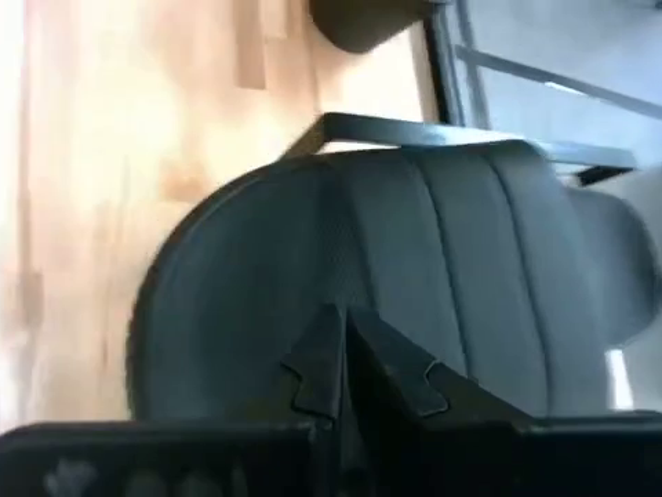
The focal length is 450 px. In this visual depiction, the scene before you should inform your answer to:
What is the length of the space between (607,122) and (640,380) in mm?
1300

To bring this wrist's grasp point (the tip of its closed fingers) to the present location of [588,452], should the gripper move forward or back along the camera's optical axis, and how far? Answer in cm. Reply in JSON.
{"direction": "back", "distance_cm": 7.3}

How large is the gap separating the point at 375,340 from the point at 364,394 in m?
0.011

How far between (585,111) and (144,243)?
2.563m

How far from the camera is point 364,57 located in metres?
0.421

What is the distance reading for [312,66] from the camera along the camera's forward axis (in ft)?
1.270

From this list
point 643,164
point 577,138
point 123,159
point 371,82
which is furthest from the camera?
point 643,164

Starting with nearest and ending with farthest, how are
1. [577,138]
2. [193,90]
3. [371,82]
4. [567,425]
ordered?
[567,425] → [193,90] → [371,82] → [577,138]

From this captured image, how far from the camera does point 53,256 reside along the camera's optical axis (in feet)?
0.850

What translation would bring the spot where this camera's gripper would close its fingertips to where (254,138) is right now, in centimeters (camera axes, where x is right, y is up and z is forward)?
(-6.5, 10.3, 23.4)

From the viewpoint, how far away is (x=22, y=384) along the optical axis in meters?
0.239

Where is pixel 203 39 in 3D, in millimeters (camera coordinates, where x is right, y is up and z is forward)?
(-99, 162, 340)

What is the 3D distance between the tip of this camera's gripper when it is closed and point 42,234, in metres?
0.234

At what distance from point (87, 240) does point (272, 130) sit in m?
0.160

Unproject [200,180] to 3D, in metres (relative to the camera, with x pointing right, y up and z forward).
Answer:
(-0.093, 0.049, 0.315)

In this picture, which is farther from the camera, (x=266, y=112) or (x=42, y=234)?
(x=266, y=112)

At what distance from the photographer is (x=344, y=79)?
1.319ft

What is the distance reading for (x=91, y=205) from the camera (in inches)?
10.86

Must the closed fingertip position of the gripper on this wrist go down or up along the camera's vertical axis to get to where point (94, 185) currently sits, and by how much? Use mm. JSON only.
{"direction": "up", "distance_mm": 58}

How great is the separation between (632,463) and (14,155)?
0.319 metres

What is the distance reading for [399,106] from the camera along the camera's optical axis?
16.91 inches

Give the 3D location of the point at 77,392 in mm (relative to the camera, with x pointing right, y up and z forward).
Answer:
(-146, -83, 251)

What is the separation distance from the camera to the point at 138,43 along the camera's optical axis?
1.028 feet

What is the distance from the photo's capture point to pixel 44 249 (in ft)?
0.846

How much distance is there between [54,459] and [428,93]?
46.8 centimetres

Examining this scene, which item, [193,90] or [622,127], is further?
[622,127]

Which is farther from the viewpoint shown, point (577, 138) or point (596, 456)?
point (577, 138)
